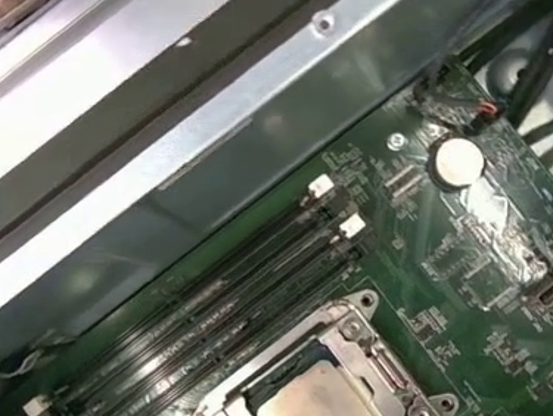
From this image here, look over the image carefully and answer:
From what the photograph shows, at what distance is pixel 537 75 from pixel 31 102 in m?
0.24

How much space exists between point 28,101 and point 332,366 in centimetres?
19.2

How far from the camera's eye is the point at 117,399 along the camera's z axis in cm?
24.3

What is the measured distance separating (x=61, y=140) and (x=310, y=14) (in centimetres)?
5.0

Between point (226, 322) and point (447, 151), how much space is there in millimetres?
118

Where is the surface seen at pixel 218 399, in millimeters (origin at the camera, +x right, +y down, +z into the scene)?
(-24, 81, 243)

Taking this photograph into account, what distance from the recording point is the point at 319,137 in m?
0.24

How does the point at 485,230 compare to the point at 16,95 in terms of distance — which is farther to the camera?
the point at 16,95

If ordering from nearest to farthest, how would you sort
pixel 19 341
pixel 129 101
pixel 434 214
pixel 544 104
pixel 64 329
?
pixel 129 101, pixel 19 341, pixel 64 329, pixel 434 214, pixel 544 104

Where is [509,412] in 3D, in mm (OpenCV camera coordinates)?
(99, 87, 242)

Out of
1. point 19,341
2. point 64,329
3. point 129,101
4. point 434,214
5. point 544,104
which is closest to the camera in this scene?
point 129,101

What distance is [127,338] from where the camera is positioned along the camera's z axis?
247 mm

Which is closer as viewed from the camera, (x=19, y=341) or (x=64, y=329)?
(x=19, y=341)

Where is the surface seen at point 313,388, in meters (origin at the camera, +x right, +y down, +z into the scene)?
(0.015, 0.074, 0.236)

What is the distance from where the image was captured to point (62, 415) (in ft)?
0.76

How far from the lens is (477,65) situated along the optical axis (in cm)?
27.4

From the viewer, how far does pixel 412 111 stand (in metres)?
0.26

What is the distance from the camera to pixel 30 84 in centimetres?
28.9

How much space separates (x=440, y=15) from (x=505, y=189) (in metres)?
0.10

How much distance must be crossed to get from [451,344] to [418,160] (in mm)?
80

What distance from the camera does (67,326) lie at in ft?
0.76

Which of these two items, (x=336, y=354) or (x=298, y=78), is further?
(x=336, y=354)

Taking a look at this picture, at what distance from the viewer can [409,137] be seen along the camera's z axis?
25.7cm
